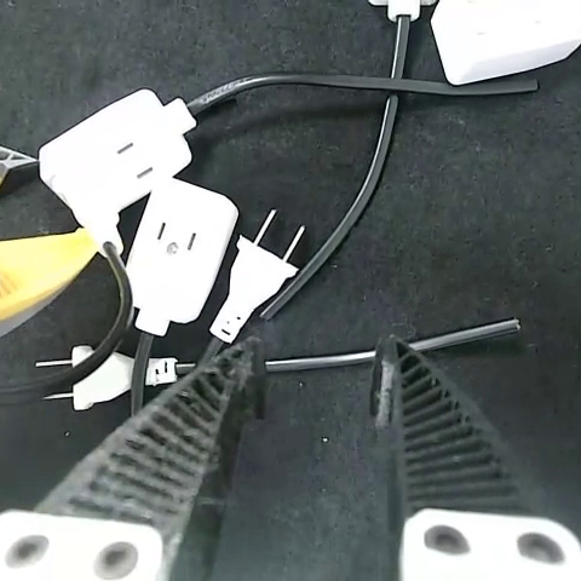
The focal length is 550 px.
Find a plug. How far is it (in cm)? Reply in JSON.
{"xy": [260, 272], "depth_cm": 20.2}
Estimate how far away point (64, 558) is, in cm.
7.2
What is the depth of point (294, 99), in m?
0.21
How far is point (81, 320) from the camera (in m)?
0.22
